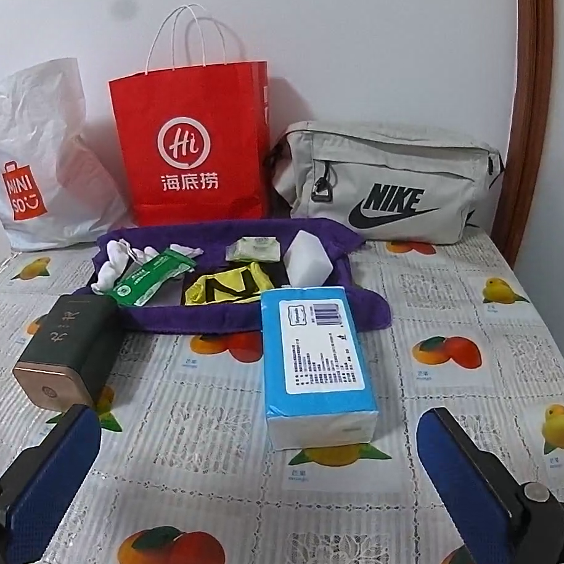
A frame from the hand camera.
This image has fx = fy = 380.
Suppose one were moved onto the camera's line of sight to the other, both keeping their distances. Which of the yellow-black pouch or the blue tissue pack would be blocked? the yellow-black pouch
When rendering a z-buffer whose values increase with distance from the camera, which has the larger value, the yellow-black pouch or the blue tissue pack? the yellow-black pouch
